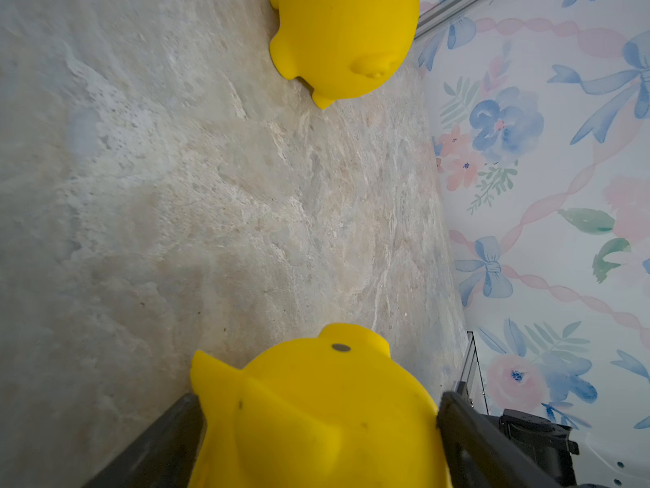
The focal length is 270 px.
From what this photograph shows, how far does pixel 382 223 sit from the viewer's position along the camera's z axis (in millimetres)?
331

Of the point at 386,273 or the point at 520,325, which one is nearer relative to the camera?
the point at 386,273

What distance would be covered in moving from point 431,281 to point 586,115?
44.2 cm

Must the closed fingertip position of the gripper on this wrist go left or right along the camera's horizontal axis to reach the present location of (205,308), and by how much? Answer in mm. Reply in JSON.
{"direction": "left", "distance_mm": 57}

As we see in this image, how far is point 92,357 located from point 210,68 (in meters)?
0.148

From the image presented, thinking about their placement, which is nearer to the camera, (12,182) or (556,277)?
(12,182)

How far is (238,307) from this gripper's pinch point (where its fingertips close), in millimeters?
74

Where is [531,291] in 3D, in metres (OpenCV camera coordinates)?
(0.467, 0.101, 0.622)

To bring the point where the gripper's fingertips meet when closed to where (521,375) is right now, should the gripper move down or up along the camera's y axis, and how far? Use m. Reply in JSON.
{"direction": "down", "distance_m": 0.242}

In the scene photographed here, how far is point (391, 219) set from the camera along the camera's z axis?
358mm

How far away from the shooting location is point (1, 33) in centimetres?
9.1

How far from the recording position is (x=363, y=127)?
0.328 m

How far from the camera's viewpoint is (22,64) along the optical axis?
0.307ft

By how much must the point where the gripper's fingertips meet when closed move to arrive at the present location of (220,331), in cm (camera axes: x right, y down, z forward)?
(-5.2, -1.0, 4.3)

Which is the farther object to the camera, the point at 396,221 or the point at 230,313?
the point at 396,221

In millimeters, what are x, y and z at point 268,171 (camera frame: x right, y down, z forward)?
(-39, -46, 185)

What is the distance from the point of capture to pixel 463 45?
640 millimetres

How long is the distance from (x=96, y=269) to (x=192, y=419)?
0.064 meters

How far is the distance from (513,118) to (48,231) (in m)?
0.763

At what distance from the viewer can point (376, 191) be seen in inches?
13.04

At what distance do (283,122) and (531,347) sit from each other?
0.734 metres

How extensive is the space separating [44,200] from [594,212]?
2.550ft

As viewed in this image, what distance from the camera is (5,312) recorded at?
0.266ft

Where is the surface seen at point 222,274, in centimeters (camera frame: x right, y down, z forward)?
(-5.5, 1.5, 14.4)

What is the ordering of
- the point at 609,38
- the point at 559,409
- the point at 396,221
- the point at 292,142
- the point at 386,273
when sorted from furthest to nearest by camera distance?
the point at 559,409 → the point at 609,38 → the point at 396,221 → the point at 386,273 → the point at 292,142

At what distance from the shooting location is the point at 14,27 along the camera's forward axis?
94 millimetres

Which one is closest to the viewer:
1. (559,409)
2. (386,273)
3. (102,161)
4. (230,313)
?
(102,161)
